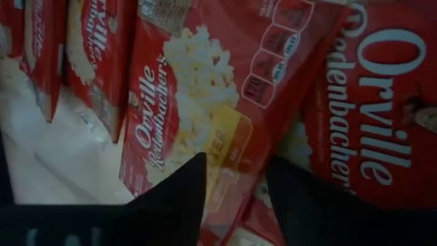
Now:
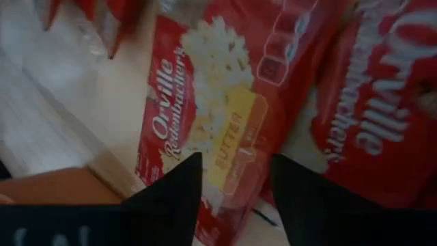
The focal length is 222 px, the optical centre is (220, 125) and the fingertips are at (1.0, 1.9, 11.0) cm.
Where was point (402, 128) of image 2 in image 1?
[407, 151]
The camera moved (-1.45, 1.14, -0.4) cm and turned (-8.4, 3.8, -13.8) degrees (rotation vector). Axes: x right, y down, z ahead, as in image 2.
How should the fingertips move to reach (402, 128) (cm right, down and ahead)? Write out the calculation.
Same point in image 1: (407, 151)
Lens distortion: small
Corrected for the turn = (407, 151) rotated by (8.4, -3.8, 13.8) degrees = (373, 157)
Parallax in x = 373 - 402 = -29 px
Pixels from centre = 373 - 220 = 153 px
Depth = (focal length · move right - pixels from centre · move ahead) / parallax = (222 · (-1.45) - 153 · (-0.4)) / (-29) = (-321.9 - (-61.2)) / (-29) = -260.7 / (-29) = 9.0 cm
Right of the camera = (x - centre x) · depth / focal length = (402 - 220) · 9.0 / 222 = 7.4 cm
Down from the camera = (y - centre y) · depth / focal length = (128 - 125) · 9.0 / 222 = 0.1 cm
From the fingertips = (right, down, depth) - fingertips = (7.4, 0.1, 9.0) - (1.0, 1.9, 11.0) = (6.4, -1.8, -2.0) cm
If I closed now, would that point be between the fingertips? no
